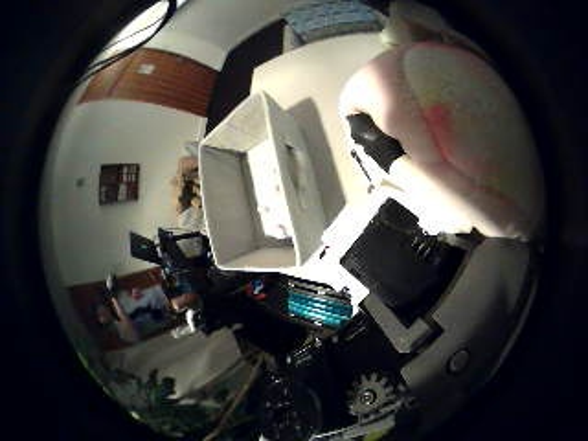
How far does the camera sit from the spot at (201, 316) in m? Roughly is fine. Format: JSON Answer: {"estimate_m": 0.59}
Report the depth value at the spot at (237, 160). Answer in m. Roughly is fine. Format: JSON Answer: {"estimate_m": 0.43}
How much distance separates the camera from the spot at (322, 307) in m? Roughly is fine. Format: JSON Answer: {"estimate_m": 0.40}
